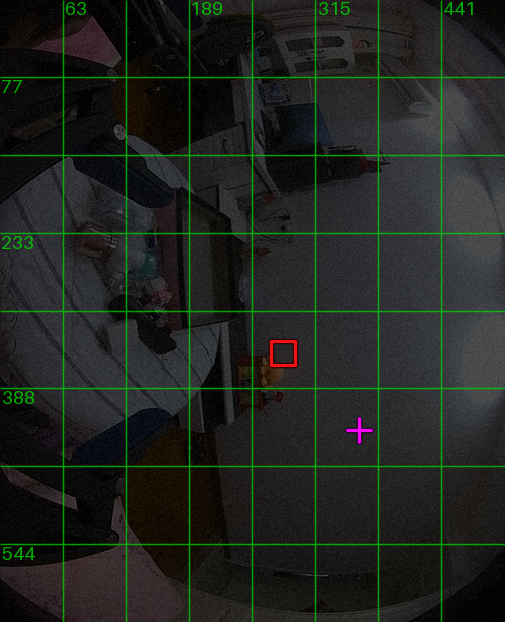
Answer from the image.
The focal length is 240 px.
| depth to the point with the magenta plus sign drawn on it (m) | 1.37 |
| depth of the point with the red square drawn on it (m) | 1.60 |
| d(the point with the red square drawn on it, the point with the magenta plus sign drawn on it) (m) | 0.81 |
